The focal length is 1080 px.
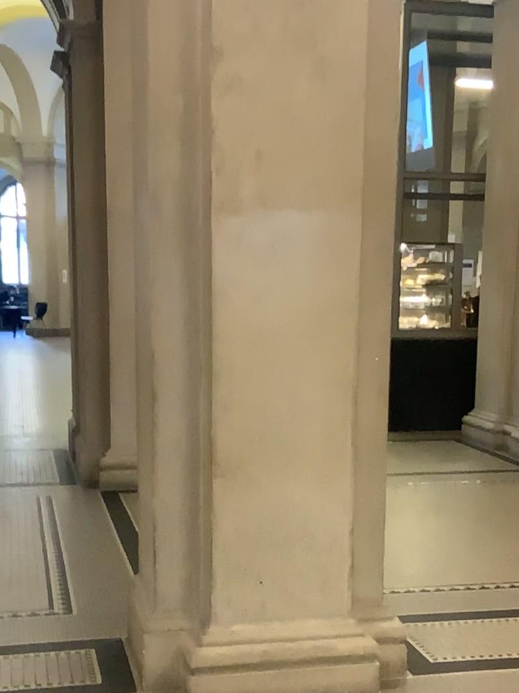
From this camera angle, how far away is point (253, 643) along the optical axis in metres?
3.80

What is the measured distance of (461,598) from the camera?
4808mm

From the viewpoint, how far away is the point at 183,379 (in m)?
3.78

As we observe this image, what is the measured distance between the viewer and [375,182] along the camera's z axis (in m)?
3.99

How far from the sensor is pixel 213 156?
3.68 m

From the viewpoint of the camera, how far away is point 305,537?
3.86 metres

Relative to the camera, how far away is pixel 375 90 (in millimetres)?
3951

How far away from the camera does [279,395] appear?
3776 mm

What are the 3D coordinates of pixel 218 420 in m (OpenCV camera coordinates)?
(-0.14, 0.26, 3.75)

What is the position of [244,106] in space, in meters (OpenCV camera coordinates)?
(-0.05, -0.79, 3.68)

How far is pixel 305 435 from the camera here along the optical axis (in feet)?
12.5
